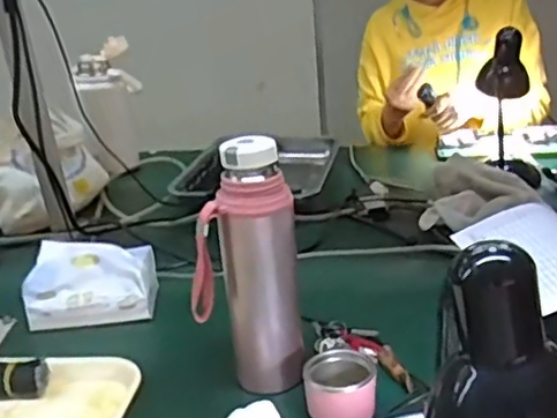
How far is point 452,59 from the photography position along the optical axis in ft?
5.16

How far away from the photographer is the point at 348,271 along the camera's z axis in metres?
0.93

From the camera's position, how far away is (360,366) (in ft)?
2.17

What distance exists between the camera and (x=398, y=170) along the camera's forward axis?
5.417 ft

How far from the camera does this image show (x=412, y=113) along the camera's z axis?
59.70 inches

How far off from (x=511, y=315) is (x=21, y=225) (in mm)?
942

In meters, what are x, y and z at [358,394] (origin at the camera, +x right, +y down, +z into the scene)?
(0.078, 0.176, 0.634)

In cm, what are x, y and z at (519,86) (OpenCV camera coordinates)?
(48.1, -24.3, 131.5)

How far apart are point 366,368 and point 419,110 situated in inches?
36.54

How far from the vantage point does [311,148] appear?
142.5cm

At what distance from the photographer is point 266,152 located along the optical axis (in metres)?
0.65

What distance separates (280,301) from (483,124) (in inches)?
37.19

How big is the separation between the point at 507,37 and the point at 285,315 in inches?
33.13

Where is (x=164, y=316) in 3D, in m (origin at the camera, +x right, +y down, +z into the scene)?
(-0.141, 0.141, 0.907)

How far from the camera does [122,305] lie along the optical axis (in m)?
0.88

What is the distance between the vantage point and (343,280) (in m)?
0.93
